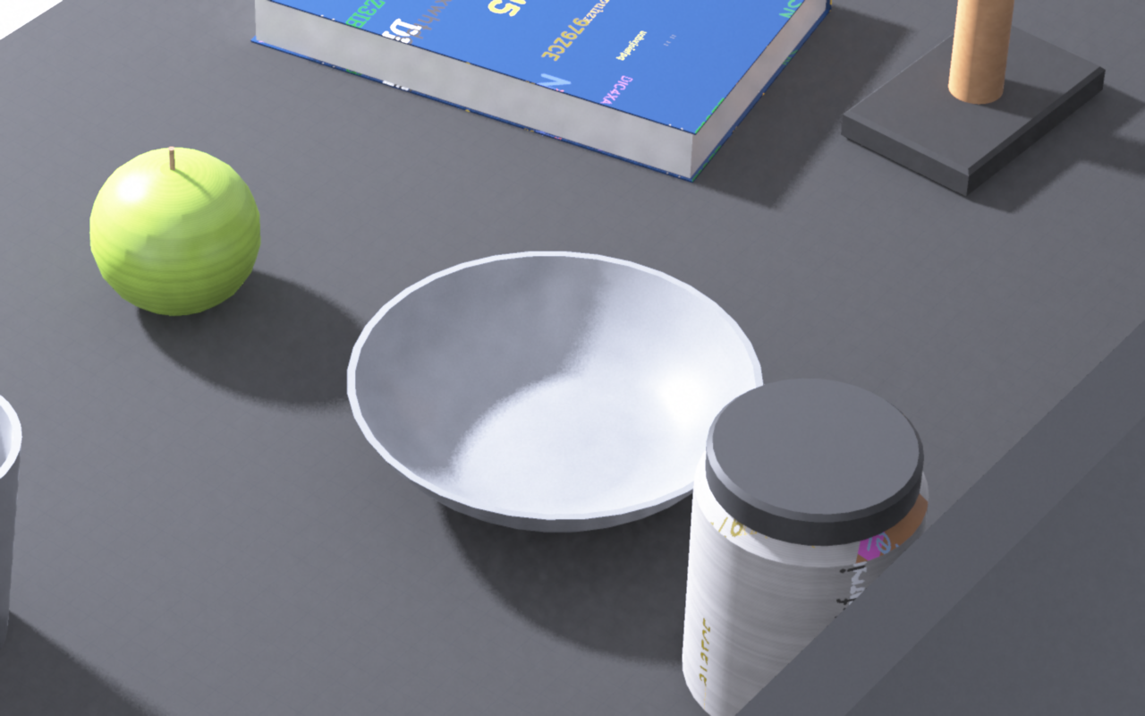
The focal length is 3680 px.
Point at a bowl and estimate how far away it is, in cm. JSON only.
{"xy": [548, 387], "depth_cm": 148.2}
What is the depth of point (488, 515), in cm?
138.0
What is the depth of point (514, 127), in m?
1.625
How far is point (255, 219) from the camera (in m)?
1.500
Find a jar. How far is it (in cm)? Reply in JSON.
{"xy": [792, 526], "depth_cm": 126.6}
